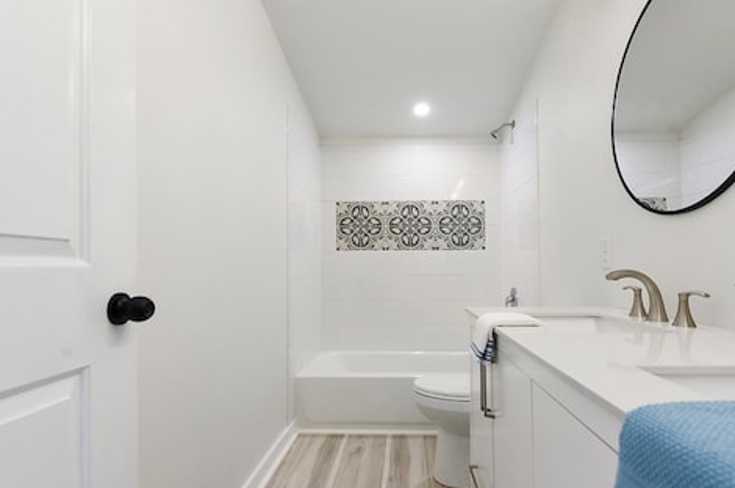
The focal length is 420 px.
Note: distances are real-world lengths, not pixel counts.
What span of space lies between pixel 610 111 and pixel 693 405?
142 centimetres

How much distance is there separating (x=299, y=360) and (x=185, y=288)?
66.2 inches

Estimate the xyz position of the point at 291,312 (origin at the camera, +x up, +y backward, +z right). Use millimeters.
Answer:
(-435, -2707, -471)

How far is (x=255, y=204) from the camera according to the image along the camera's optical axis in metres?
2.05

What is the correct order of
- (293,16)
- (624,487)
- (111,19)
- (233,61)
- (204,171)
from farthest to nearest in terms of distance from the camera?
(293,16)
(233,61)
(204,171)
(111,19)
(624,487)

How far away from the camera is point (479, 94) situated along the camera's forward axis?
9.75 ft

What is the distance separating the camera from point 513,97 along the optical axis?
9.91 feet

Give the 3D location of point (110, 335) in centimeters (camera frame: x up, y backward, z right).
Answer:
(-16, -76, -44)

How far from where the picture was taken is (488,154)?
3785mm

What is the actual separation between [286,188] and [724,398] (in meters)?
2.34

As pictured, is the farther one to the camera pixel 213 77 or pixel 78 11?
pixel 213 77

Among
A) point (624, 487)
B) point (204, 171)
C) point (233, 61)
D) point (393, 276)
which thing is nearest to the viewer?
point (624, 487)

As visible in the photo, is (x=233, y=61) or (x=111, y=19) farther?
(x=233, y=61)

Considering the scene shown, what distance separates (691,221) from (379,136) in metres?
3.01

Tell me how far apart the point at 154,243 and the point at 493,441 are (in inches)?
44.0

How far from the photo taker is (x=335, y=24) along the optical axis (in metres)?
2.30

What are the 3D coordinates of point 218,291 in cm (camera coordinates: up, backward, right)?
(-18, -160, -54)

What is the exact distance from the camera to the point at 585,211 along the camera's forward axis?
174 centimetres

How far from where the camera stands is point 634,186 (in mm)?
1345

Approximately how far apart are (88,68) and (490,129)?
11.0ft

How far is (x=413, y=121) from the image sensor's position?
350 cm

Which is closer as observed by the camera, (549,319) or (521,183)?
(549,319)

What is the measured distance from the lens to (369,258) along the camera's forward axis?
3.82 meters
